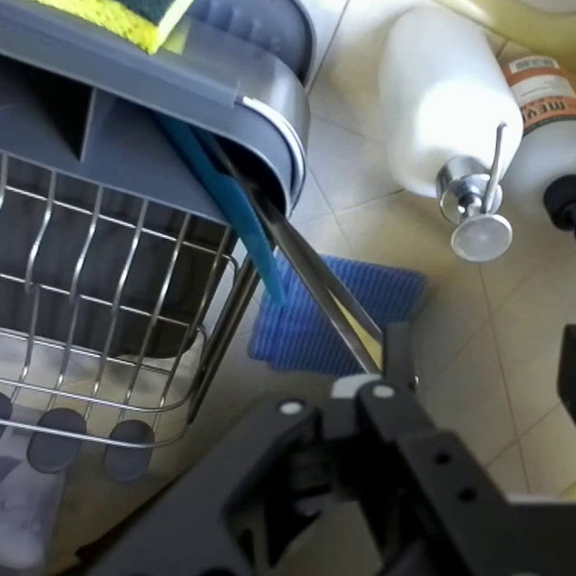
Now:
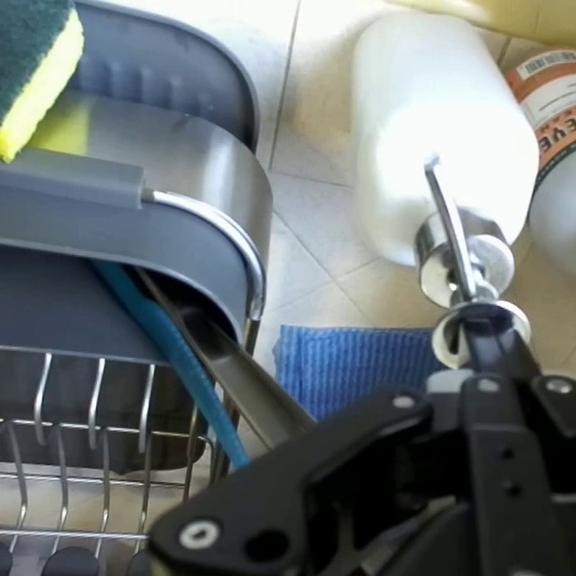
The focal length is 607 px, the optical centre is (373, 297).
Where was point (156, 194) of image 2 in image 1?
[245, 99]
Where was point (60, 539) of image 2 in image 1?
[56, 397]
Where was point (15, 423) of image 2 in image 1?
[43, 288]
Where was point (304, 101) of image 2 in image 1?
[342, 60]
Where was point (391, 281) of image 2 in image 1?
[378, 222]
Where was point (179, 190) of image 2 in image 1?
[259, 99]
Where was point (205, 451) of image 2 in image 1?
[195, 344]
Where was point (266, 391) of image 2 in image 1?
[302, 252]
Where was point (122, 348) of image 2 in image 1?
[198, 207]
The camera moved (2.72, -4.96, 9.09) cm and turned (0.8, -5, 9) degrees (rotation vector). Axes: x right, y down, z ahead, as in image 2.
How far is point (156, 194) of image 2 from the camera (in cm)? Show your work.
In image 1: (245, 99)
Lens distortion: small
Without the rotation = (245, 99) rotated by (-0.8, 5, -9) degrees = (272, 129)
Parallax in x = 272 - 156 = 116 px
Pixels from centre = 272 - 373 = -101 px
Depth = (focal length * move right - pixels from centre * move ahead) / parallax = (607 * 2.72 - (-101) * 9.09) / 116 = (1651.04 - (-918.09)) / 116 = 2569.13 / 116 = 22.1 cm
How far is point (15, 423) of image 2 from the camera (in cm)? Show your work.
In image 1: (43, 288)
Lens distortion: small
Without the rotation = (43, 288) rotated by (-0.8, 5, -9) degrees = (112, 342)
Parallax in x = 112 - 15 = 97 px
Pixels from centre = 112 - 373 = -261 px
Depth = (focal length * move right - pixels from centre * move ahead) / parallax = (607 * 2.72 - (-261) * 9.09) / 97 = (1651.04 - (-2372.49)) / 97 = 4023.53 / 97 = 41.5 cm
